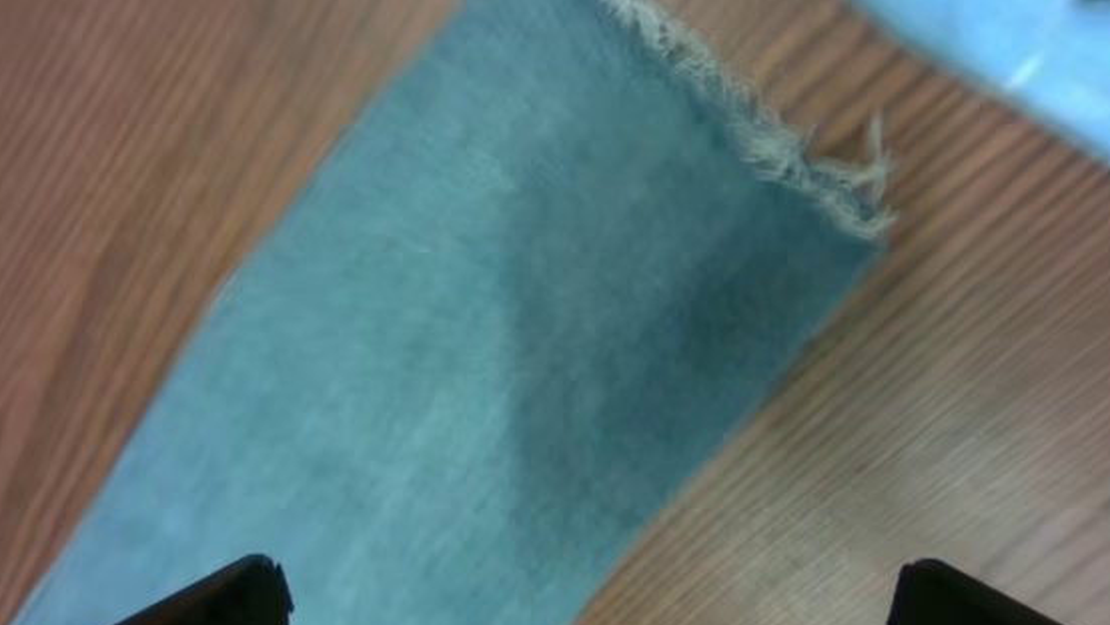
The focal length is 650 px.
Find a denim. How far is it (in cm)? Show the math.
Position in the image: (535, 289)
Edges: (223, 291), (588, 597)
Size in pixels = √((588 - 223)² + (597 - 291)²) = 476 px
True size ≈ 16.8 cm
Depth = focal length · true size / size in pixels = 650 · 16.8 / 476 = 22.9 cm
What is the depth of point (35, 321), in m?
0.236
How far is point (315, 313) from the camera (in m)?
0.221
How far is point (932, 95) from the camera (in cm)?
18.1
